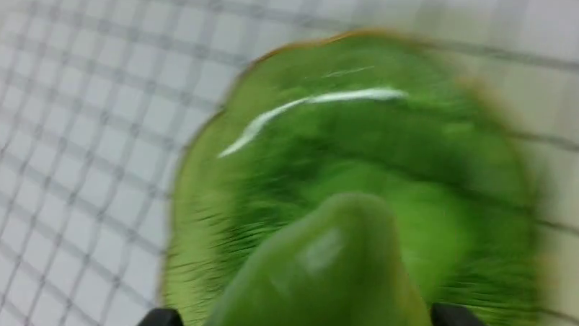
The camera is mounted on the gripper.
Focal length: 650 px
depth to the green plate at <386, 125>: 38.3 cm.
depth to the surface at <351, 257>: 9.1 cm.
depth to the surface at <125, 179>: 53.2 cm.
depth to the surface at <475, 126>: 32.3 cm.
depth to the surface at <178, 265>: 42.9 cm.
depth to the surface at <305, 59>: 40.0 cm.
